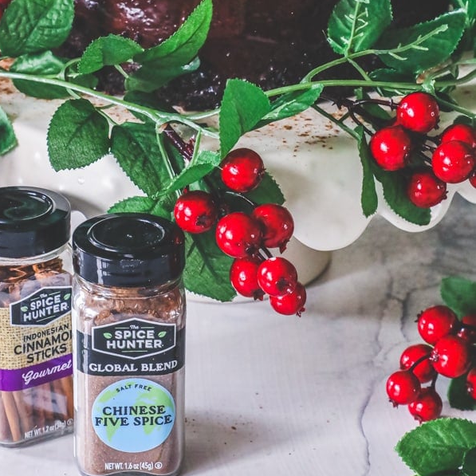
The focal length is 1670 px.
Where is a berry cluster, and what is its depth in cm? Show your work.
Pixel: (246, 234)
Edges: (221, 164), (297, 314)
Apparent size = √((297 − 221)² + (314 − 164)²) = 168 px
True size ≈ 7.0 cm
Distance = focal length × true size / apparent size = 1670 × 7.0 / 168 = 69.6 cm
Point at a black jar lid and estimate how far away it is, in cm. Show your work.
Pixel: (128, 250)
Edges: (73, 249), (183, 252)
Apparent size = √((183 − 73)² + (252 − 249)²) = 110 px
True size ≈ 4.4 cm
Distance = focal length × true size / apparent size = 1670 × 4.4 / 110 = 66.8 cm
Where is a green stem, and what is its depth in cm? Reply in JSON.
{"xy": [104, 96], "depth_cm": 73.1}
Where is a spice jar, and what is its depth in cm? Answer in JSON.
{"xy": [128, 348], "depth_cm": 67.2}
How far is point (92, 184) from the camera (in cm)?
75.1
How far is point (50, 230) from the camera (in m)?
0.690
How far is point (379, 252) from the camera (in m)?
0.889
